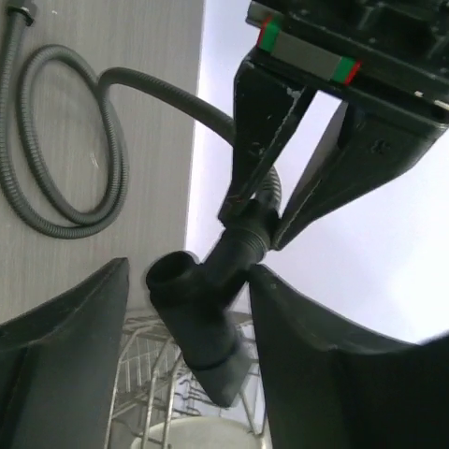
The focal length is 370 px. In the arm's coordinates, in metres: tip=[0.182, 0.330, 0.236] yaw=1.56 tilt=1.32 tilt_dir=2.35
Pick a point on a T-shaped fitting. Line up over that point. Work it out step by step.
T-shaped fitting: pixel (200, 323)
Where the gripper would land: left of the picture
Gap right in the picture: about -0.026 m (measured parallel to the ground, though from here the point appears right of the landing spot)
Gap up in the picture: about -0.011 m
Picture right, in the arm's axes = (cos(yaw), sin(yaw)) = (cos(1.56), sin(1.56)) = (0.011, 1.000)
Picture up, in the arm's axes = (-sin(yaw), cos(yaw)) = (-1.000, 0.011)
Move = gap right * picture right + gap up * picture up = -0.026 * (0.011, 1.000) + (-0.011) * (-1.000, 0.011) = (0.011, -0.026) m
Target = tip + move = (0.182, 0.330) + (0.011, -0.026) = (0.193, 0.304) m
Length of the move = sqrt(0.011^2 + (-0.026)^2) = 0.028 m
Lined up to begin with (within 0.02 m)? 0.028 >= 0.02, so no
